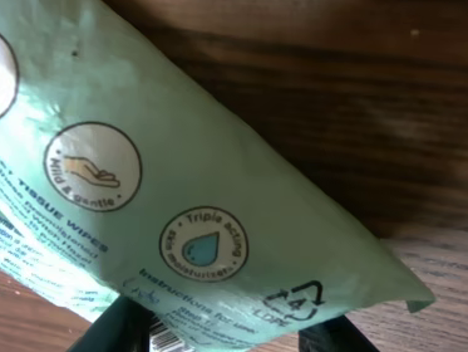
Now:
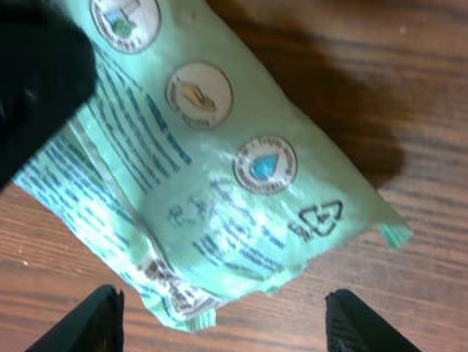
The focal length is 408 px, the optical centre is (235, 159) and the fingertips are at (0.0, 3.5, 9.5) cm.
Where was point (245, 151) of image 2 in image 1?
[171, 233]
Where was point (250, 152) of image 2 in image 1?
[179, 233]
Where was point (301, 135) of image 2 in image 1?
[255, 198]
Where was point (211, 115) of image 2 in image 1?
[114, 191]
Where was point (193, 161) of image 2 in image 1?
[109, 248]
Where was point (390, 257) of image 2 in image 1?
[418, 314]
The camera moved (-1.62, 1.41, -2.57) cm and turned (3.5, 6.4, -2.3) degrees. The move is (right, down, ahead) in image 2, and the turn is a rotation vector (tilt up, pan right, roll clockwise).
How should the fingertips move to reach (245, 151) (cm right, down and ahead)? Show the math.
Same point in image 1: (171, 233)
Lens distortion: small
Corrected for the turn = (171, 233) rotated by (-3.5, -6.4, 2.3) degrees = (119, 258)
Disparity in x = 119 - 245 = -126 px
Pixels from centre = 119 - 235 = -116 px
Depth = (focal length · move right - pixels from centre · move ahead) / disparity = (408 · (-1.62) - (-116) · (-2.57)) / (-126) = (-660.96 - 298.12) / (-126) = -959.08 / (-126) = 7.6 cm
Right of the camera = (x - centre x) · depth / focal length = (245 - 235) · 7.6 / 408 = 0.2 cm
Down from the camera = (y - centre y) · depth / focal length = (151 - 159) · 7.6 / 408 = -0.1 cm
From the fingertips = (right, down, depth) - fingertips = (0.2, -0.1, 7.6) - (0.0, 3.5, 9.5) = (0.2, -3.6, -1.9) cm
Between the fingers? no
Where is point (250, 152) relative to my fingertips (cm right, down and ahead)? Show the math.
Same point in image 1: (179, 233)
Lens distortion: small
Corrected for the turn = (179, 233) rotated by (-3.5, -6.4, 2.3) degrees = (127, 258)
Disparity in x = 127 - 250 = -123 px
Pixels from centre = 127 - 235 = -108 px
Depth = (focal length · move right - pixels from centre · move ahead) / disparity = (408 · (-1.62) - (-108) · (-2.57)) / (-123) = (-660.96 - 277.56) / (-123) = -938.52 / (-123) = 7.6 cm
Right of the camera = (x - centre x) · depth / focal length = (250 - 235) · 7.6 / 408 = 0.3 cm
Down from the camera = (y - centre y) · depth / focal length = (152 - 159) · 7.6 / 408 = -0.1 cm
From the fingertips = (right, down, depth) - fingertips = (0.3, -0.1, 7.6) - (0.0, 3.5, 9.5) = (0.3, -3.6, -1.9) cm
Between the fingers? no
